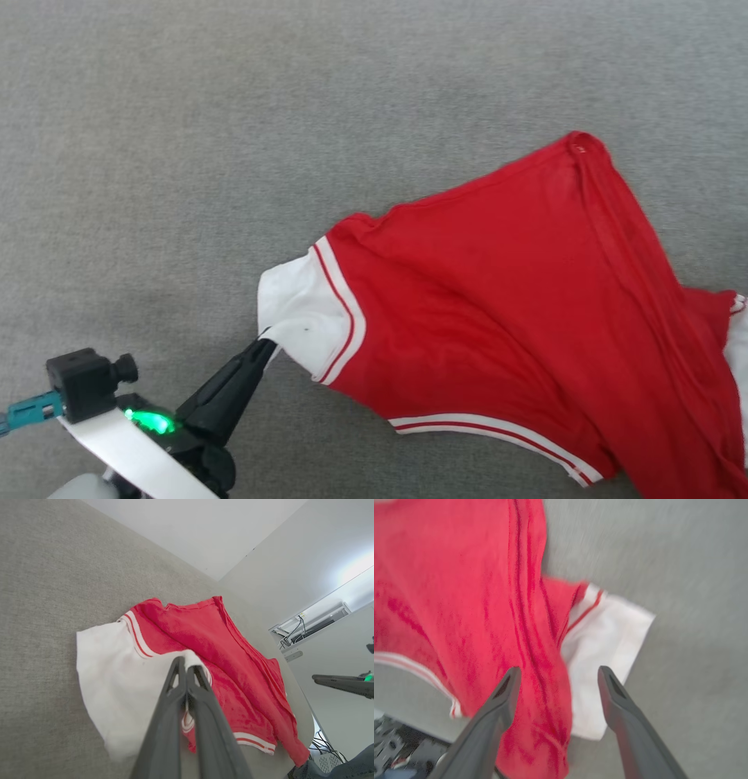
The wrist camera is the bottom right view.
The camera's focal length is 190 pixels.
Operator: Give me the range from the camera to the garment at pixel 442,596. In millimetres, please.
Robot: about 191 millimetres
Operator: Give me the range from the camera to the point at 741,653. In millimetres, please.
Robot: about 149 millimetres
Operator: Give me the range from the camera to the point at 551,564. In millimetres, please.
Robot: about 177 millimetres
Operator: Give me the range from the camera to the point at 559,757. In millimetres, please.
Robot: about 177 millimetres
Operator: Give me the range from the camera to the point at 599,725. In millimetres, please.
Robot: about 174 millimetres
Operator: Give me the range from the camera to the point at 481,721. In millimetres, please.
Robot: about 69 millimetres
